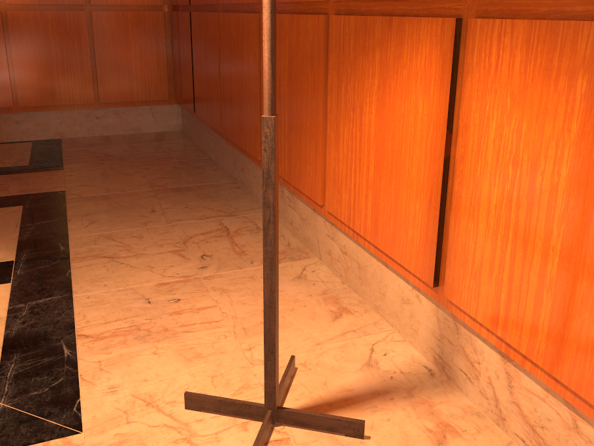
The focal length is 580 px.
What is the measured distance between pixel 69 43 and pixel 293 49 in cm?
297

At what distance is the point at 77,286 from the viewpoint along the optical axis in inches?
92.1

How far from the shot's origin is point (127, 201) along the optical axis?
11.0 ft

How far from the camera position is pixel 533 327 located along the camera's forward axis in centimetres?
135

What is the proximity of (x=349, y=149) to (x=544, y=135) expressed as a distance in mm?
922

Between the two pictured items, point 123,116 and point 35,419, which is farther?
point 123,116

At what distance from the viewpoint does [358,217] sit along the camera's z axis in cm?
209

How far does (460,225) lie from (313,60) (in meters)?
1.05

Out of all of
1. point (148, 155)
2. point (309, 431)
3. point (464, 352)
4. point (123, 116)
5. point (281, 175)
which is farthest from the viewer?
point (123, 116)

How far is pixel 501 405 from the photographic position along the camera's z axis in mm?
1572

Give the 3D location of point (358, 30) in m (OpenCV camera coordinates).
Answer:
(0.20, -0.64, 1.92)

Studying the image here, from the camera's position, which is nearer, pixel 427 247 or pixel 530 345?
pixel 530 345

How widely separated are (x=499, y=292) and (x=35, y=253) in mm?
2065

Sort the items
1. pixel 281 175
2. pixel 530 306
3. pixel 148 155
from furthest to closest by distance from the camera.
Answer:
pixel 148 155 > pixel 281 175 > pixel 530 306

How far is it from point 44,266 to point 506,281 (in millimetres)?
1941

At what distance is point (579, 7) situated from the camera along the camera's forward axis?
3.71ft

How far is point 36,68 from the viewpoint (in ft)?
15.2

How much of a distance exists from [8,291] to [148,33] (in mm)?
3190

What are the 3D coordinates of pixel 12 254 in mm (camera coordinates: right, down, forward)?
(-1281, 143, 2627)

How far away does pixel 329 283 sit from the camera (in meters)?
2.38

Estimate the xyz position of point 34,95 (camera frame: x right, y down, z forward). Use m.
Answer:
(-2.15, -1.05, 4.70)

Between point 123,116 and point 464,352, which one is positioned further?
point 123,116

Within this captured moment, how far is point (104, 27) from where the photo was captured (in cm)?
473
